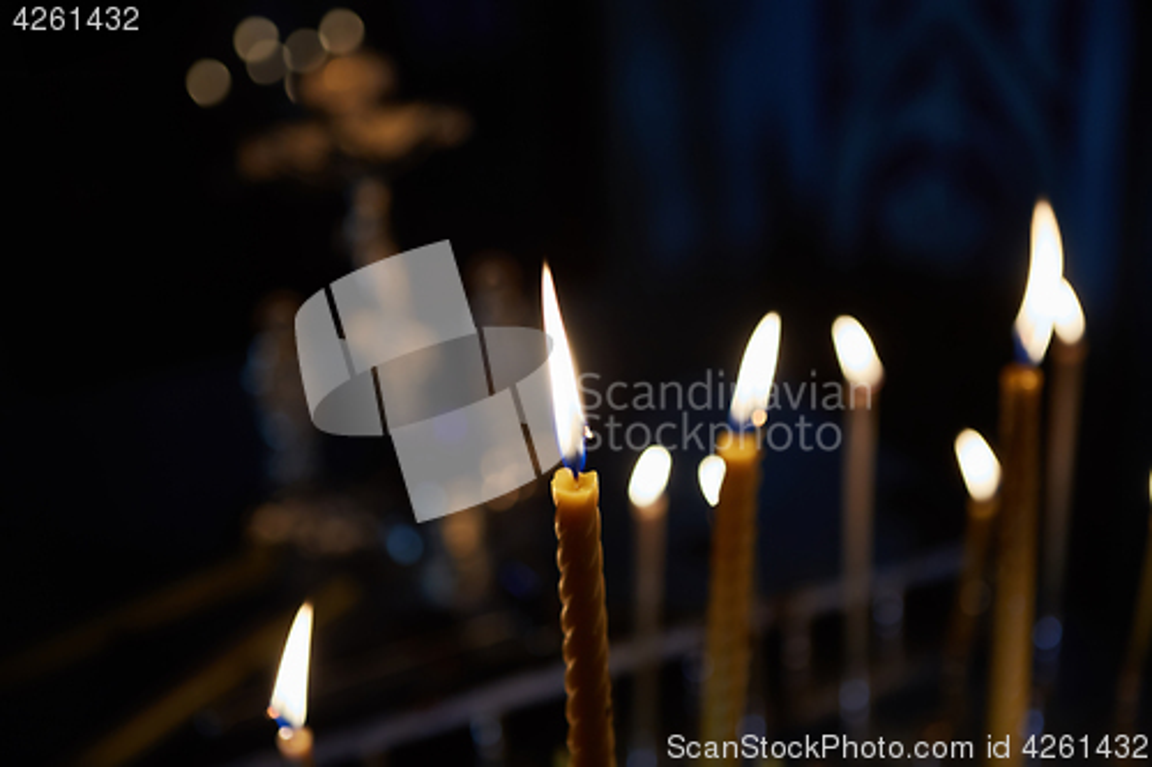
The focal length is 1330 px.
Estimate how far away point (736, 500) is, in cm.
24.3
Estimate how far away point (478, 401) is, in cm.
53.4
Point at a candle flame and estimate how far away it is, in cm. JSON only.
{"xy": [563, 381], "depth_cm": 22.6}
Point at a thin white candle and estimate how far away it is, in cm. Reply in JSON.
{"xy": [855, 505], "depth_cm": 40.8}
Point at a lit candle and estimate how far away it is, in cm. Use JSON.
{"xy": [1021, 491], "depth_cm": 26.4}
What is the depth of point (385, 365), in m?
0.52
